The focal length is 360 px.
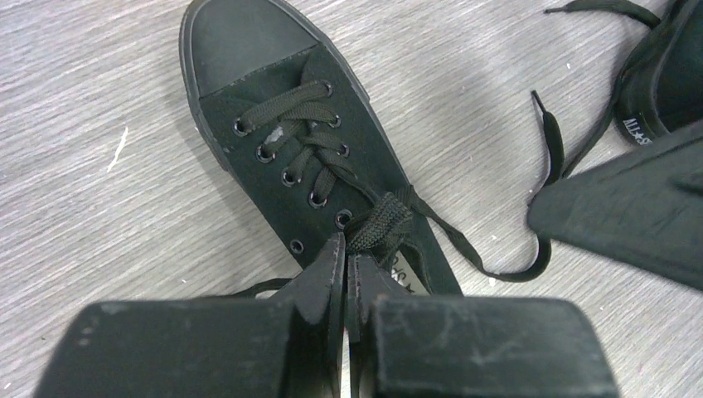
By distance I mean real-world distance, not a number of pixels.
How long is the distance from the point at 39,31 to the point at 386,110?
19.7cm

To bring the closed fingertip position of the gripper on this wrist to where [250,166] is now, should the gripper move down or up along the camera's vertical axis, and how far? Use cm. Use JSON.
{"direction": "up", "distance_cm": 3.4}

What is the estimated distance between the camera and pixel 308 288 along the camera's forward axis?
0.295 feet

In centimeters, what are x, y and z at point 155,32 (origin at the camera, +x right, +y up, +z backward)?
(-11.2, 9.6, -20.3)

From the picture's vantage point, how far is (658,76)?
0.248 m

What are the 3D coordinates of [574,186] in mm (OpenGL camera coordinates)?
(63, 4, -100)

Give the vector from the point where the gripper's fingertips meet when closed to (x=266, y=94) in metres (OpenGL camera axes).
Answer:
(-0.037, 0.068, -0.021)

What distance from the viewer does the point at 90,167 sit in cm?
19.0

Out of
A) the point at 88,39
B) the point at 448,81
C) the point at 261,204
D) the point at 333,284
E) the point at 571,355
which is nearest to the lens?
the point at 571,355

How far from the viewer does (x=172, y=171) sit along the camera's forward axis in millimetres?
200

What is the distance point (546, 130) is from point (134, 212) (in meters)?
0.272

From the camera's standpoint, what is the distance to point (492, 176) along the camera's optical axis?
0.247 metres

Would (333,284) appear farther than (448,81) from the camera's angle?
No

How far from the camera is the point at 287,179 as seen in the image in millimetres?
172

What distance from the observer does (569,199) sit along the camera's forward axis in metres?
0.100

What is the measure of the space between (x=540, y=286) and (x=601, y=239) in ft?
0.570

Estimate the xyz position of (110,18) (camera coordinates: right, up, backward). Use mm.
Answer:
(-135, 101, -198)

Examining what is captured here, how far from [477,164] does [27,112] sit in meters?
0.263

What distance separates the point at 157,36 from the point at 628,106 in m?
0.322

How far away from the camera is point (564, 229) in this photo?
0.330 ft

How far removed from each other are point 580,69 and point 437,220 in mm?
170

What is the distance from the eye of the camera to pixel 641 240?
0.090 m

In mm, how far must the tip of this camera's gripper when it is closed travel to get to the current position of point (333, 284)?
56

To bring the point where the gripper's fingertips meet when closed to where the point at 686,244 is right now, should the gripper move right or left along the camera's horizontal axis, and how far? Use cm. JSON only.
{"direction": "right", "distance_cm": 8.4}

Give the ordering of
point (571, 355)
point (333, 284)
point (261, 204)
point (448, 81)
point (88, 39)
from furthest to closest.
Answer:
point (448, 81) > point (88, 39) > point (261, 204) > point (333, 284) > point (571, 355)

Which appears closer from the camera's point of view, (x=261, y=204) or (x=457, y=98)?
(x=261, y=204)

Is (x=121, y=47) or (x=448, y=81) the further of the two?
(x=448, y=81)
